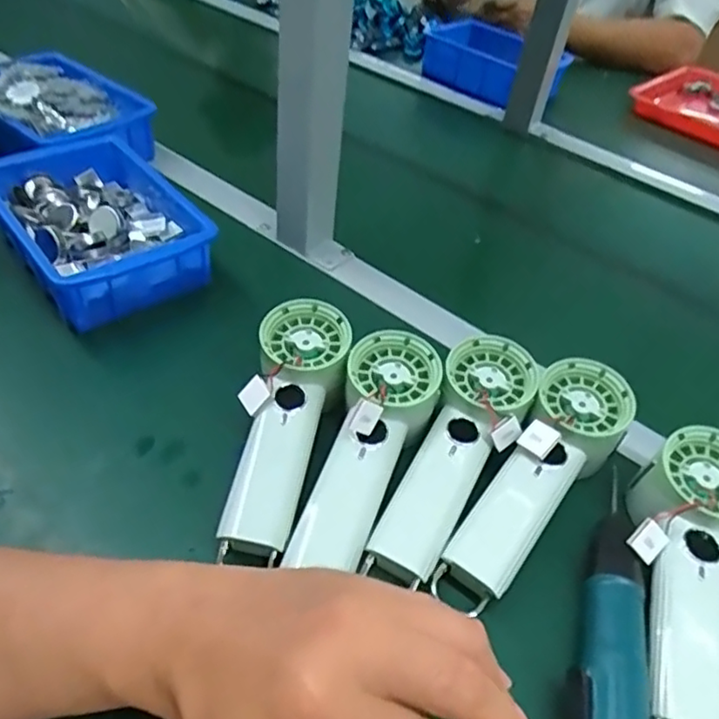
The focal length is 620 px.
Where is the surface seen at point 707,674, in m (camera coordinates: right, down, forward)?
(0.184, 0.167, 0.331)

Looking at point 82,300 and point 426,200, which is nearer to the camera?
point 82,300

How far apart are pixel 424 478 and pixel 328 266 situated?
265mm

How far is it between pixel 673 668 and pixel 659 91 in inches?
36.59

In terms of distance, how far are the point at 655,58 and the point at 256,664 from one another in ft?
4.167

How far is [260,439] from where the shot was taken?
0.396 metres

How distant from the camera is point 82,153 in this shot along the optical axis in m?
0.589

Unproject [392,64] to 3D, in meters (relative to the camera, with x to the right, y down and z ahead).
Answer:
(0.053, -0.482, 1.020)

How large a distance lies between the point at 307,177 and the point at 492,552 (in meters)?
0.348

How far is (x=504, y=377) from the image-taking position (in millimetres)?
436

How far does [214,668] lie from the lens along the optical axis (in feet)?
0.770

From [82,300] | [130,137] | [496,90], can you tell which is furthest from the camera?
[496,90]

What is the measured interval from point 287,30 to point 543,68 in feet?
1.565

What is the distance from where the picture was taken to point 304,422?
411mm

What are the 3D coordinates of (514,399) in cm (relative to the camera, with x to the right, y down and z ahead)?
(10.5, 2.7, 42.3)

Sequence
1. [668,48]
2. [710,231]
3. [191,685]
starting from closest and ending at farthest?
[191,685], [710,231], [668,48]

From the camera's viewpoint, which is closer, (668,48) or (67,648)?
(67,648)

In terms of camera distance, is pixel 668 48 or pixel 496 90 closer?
pixel 496 90

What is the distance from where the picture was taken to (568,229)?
3.308ft

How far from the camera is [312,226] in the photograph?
1.898ft

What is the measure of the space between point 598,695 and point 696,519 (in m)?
0.129

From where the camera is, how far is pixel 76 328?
0.482 metres

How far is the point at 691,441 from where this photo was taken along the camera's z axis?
0.404m
